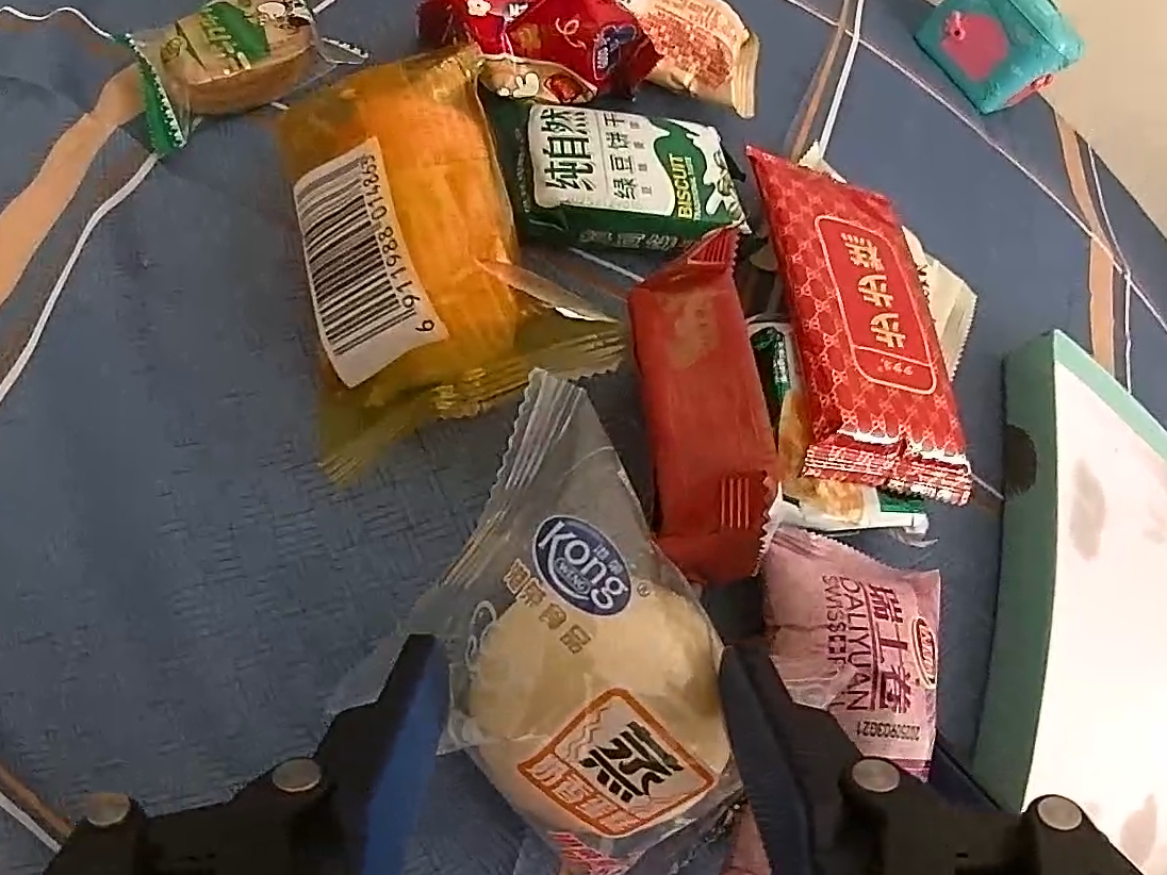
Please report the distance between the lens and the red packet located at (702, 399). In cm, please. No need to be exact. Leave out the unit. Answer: 13
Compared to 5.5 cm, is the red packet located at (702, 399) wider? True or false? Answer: False.
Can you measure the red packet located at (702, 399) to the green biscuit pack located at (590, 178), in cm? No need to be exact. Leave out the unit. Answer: 8
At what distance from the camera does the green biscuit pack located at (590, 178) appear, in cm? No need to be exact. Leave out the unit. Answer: 17
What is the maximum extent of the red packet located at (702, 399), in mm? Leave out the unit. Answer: 71
